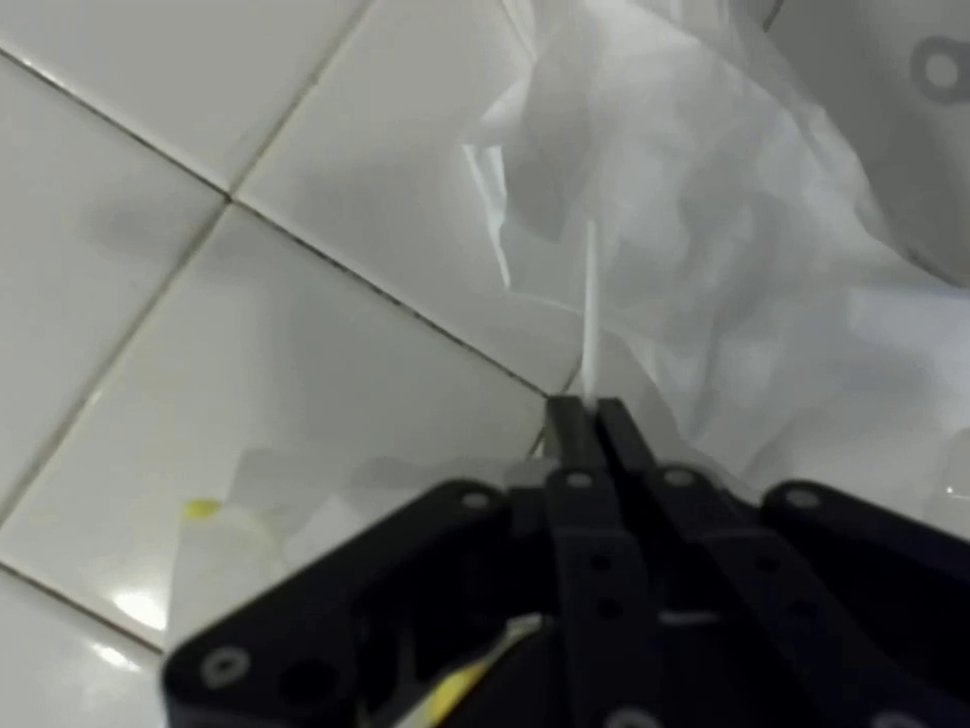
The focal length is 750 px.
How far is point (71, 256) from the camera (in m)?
0.20
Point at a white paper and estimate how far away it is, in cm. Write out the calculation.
Pixel: (824, 362)
Edge pixels: (536, 58), (941, 470)
Size in pixels = √((941 - 536)² + (470 - 58)²) = 578 px
True size ≈ 18.7 cm
Distance = focal length · true size / size in pixels = 750 · 18.7 / 578 = 24.3 cm
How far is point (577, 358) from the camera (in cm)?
22.3
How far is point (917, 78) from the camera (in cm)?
26.5
